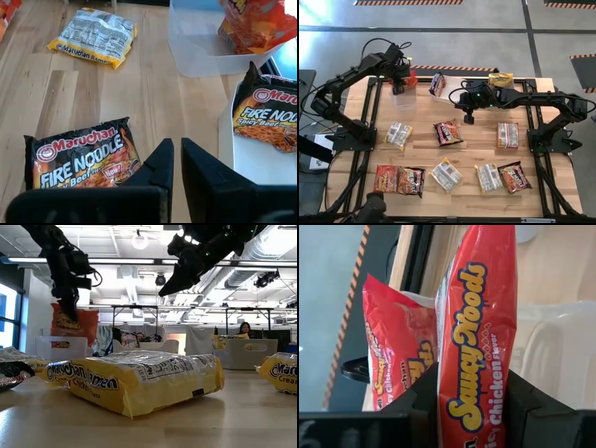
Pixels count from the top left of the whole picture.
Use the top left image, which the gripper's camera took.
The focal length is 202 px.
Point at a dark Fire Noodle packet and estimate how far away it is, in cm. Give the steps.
Position in the image: (80, 157)
Edges: (25, 169), (135, 148)
Size in the image = sqrt((135 - 25)^2 + (169 - 148)^2) = 112 px
Actual size: about 13.4 cm
Distance = focal length * actual size / size in the image = 202 * 13.4 / 112 = 24.2 cm
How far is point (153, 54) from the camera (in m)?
0.404
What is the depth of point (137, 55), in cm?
39.5
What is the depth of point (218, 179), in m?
0.064
